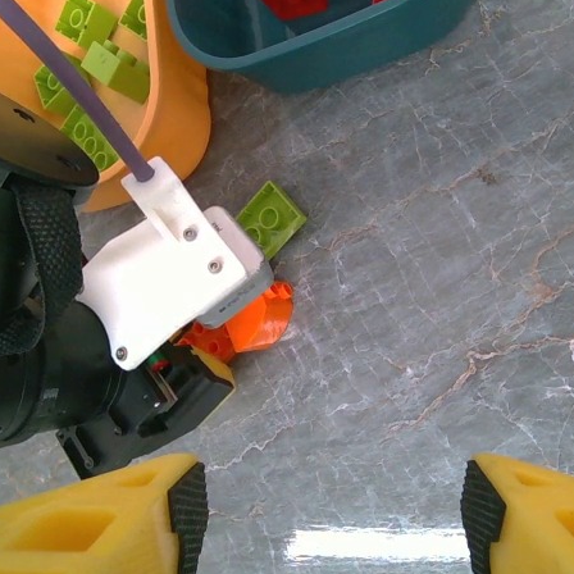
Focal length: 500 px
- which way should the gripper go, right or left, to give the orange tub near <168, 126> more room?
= right
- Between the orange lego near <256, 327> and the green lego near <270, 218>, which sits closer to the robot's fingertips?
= orange lego
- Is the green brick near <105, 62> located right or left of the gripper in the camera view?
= left
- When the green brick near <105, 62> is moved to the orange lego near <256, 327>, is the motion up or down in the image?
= down
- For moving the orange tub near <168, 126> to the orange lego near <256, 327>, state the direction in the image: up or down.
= down
